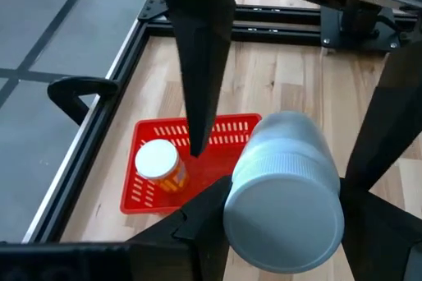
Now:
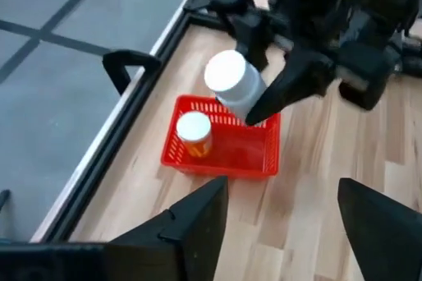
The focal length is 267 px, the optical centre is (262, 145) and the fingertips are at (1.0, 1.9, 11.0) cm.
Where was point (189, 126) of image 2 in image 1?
[150, 158]
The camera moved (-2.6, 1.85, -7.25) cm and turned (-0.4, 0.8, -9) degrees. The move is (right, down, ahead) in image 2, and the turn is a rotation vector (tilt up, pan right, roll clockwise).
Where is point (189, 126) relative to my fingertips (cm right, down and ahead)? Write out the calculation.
In image 1: (150, 158)
Lens distortion: small
With the camera's turn undone = (150, 158) rotated by (0.4, -0.8, 9) degrees = (145, 138)
Disparity in x = 145 − 189 = -44 px
Pixels from centre = 145 − 262 = -117 px
Depth = (focal length × move right − pixels from centre × move ahead) / disparity = (267 × (-2.6) − (-117) × (-7.25)) / (-44) = (-694.2 − 848.25) / (-44) = -1542.45 / (-44) = 35.1 cm
Right of the camera = (x − centre x) × depth / focal length = (189 − 262) × 35.1 / 267 = -9.6 cm
Down from the camera = (y − centre y) × depth / focal length = (126 − 145) × 35.1 / 267 = -2.5 cm
Offset = (right, down, depth) − fingertips = (-9.6, -2.5, 35.1) − (1.0, 1.9, 11.0) = (-10.6, -4.4, 24.1) cm
Between the fingers? no
